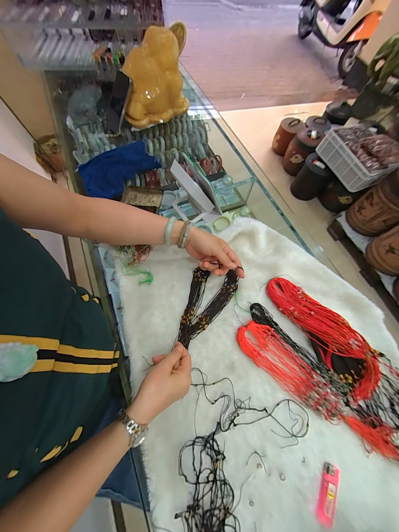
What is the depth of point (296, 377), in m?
0.360
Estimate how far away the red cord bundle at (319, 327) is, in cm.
38.5
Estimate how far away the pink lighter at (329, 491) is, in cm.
30.8
